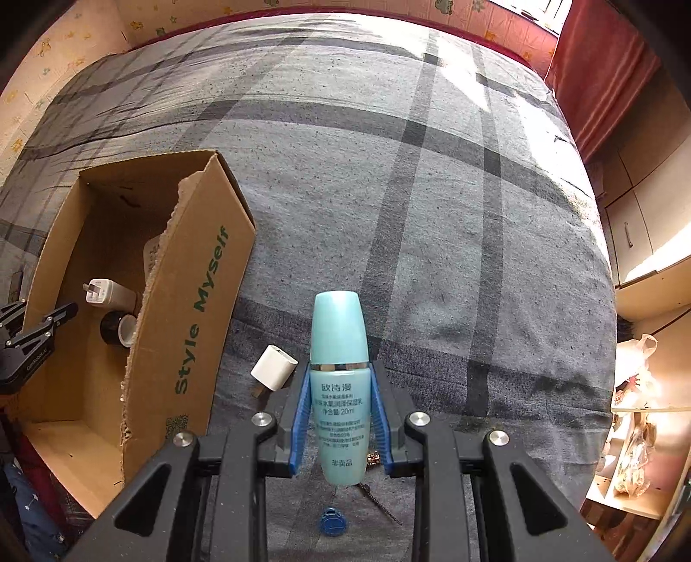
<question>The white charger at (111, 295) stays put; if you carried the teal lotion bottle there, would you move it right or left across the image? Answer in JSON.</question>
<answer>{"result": "left"}</answer>
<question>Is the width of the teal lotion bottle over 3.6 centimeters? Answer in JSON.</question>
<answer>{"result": false}</answer>
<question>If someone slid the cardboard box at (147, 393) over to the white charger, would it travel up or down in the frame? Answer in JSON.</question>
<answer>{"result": "up"}</answer>
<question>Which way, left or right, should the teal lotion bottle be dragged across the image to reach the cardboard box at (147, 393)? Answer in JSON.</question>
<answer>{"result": "left"}</answer>
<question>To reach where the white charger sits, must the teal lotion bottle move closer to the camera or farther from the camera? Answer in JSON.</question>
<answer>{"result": "farther"}</answer>
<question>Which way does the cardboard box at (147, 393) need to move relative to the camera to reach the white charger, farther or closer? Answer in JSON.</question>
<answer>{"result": "farther"}</answer>
